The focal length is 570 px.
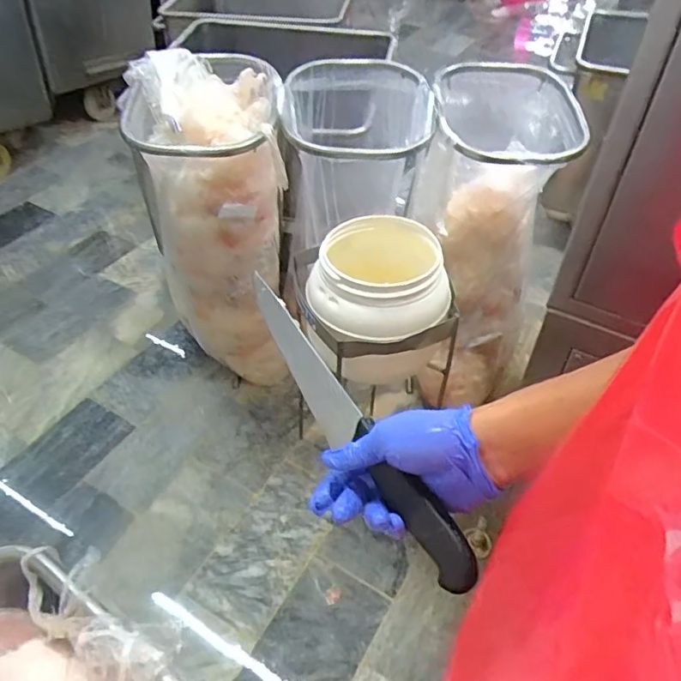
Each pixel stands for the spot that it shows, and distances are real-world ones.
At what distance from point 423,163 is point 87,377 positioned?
152.3 cm

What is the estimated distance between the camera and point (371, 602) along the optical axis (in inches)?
49.92

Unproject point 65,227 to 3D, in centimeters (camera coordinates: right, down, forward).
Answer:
(-117.1, -48.0, 241.5)

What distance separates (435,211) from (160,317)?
3.621 ft

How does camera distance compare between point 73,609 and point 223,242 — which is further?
point 223,242

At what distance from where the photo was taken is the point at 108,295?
2482 mm

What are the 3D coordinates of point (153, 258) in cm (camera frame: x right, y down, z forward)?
(-69.8, -30.7, 212.3)

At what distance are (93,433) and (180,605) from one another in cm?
53.0

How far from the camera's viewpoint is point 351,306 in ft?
3.142

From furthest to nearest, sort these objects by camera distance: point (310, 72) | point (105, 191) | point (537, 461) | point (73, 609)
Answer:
1. point (105, 191)
2. point (310, 72)
3. point (73, 609)
4. point (537, 461)

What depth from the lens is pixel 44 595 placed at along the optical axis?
0.626m

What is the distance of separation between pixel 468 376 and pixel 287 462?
1.772 ft

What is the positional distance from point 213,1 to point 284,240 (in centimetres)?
97.3

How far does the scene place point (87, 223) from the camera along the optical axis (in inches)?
96.58

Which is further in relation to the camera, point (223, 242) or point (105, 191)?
point (105, 191)

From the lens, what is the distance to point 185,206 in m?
1.243

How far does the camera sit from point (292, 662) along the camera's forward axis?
1.177 metres

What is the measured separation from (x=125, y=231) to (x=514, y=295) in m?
1.641

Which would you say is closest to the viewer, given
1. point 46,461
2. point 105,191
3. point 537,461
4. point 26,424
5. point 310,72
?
point 537,461

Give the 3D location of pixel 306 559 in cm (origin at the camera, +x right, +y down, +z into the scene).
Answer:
(-7.9, 51.3, 132.8)

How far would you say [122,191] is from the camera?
2506mm

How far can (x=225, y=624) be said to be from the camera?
1213 mm
